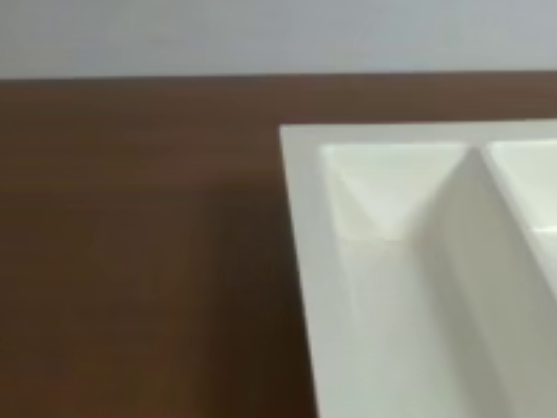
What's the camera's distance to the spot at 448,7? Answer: About 60.3 centimetres.
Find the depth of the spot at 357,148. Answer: That's 43.4 centimetres.
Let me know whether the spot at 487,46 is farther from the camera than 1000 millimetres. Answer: No
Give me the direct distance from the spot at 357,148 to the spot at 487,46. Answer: Approximately 22.4 centimetres.
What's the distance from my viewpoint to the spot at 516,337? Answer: 36.0 centimetres or so.
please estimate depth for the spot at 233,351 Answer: Approximately 37.8 centimetres.
